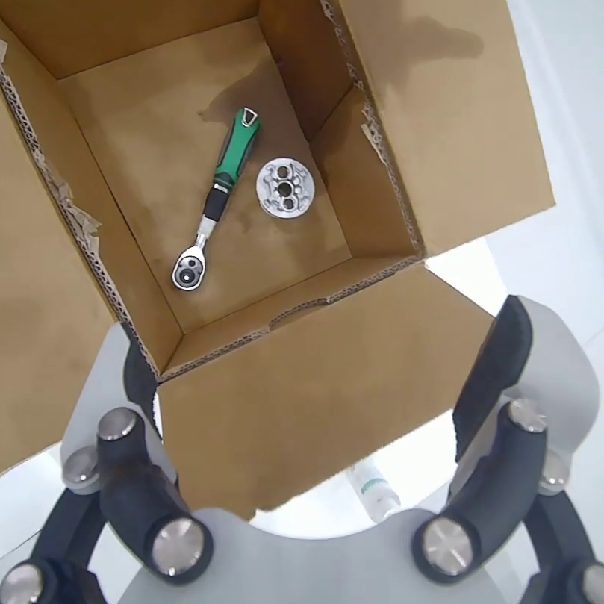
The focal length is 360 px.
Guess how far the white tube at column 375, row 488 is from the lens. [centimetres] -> 40.8 cm.
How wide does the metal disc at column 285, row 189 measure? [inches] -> 2.3 in.
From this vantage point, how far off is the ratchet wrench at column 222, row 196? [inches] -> 14.9 in.
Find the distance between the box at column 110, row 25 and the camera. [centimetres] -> 30.4 cm.
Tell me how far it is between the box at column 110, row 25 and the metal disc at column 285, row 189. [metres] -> 0.212 m.
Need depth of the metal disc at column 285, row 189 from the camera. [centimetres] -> 36.8 cm.
